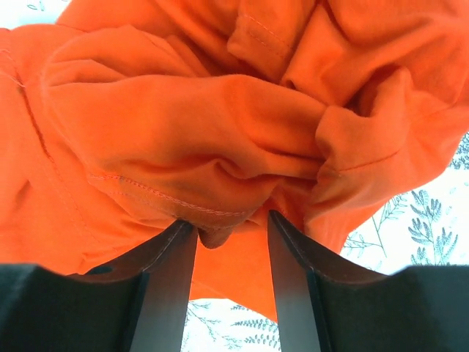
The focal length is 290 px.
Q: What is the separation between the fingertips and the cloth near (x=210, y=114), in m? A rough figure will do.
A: Looks like 0.06 m.
